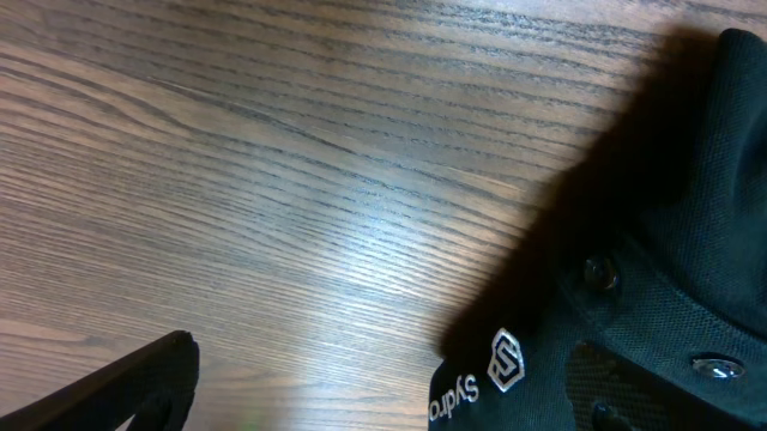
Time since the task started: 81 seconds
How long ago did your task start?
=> My task started 81 seconds ago.
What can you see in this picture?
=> I see a dark fabric item with metal eyelets and white printing lying on a wooden surface, with black gripper fingers at the bottom edge.
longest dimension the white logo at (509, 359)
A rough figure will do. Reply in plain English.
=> The estimated length of the white logo at (509, 359) is 22 mm.
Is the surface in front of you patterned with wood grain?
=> Yes, the surface shows a clear wood grain.
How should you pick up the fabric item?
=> Pinch a fold and lift gently.
